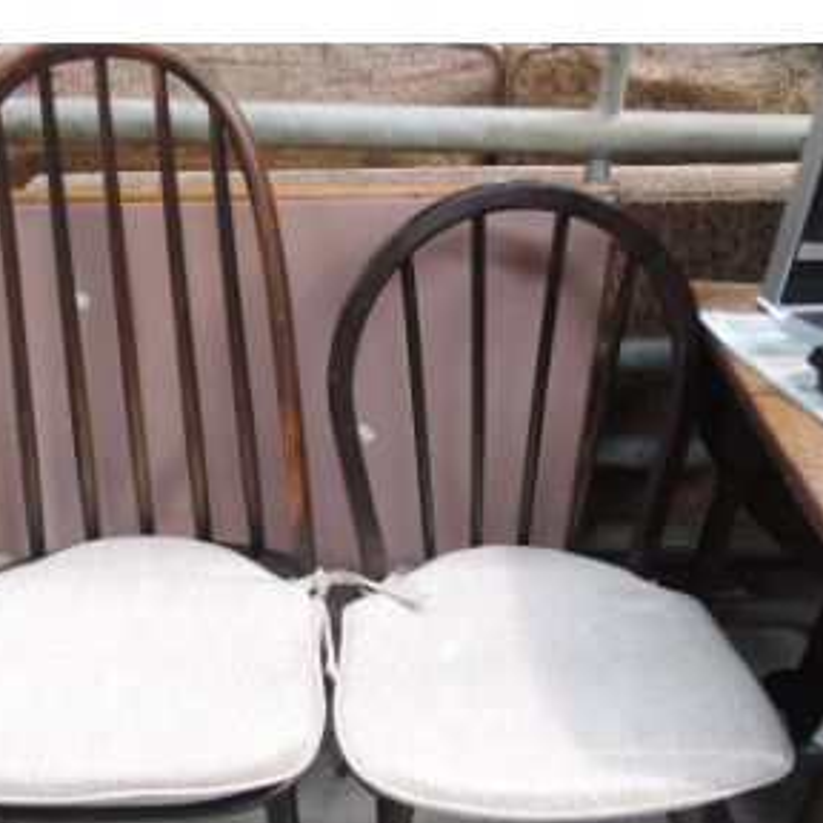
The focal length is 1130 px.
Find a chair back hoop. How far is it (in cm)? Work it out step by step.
Pixel: (121, 284)
Opposite edges: (58, 50), (195, 535)
Size in the image = sqrt((195 - 58)^2 + (535 - 50)^2) = 504 px
Real size: about 46.6 cm
Distance from the camera = focal length * real size / size in the image = 1130 * 46.6 / 504 = 104.5 cm
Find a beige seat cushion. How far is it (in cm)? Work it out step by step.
Pixel: (547, 690)
Opposite edges: (341, 667), (781, 730)
Size in the image = sqrt((781 - 341)^2 + (730 - 667)^2) = 444 px
Real size: about 40.8 cm
Distance from the camera = focal length * real size / size in the image = 1130 * 40.8 / 444 = 103.8 cm
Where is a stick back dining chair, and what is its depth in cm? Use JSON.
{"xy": [138, 604], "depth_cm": 110.9}
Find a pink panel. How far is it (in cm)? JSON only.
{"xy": [318, 307], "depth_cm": 121.9}
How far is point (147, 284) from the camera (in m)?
1.197
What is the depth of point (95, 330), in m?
1.230
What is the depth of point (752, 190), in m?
1.226
